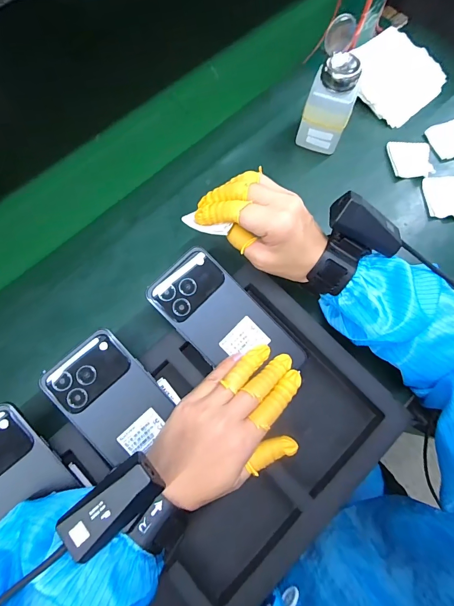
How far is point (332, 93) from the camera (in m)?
0.371
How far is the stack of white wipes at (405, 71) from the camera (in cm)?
47.3
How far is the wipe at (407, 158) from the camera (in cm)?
44.6
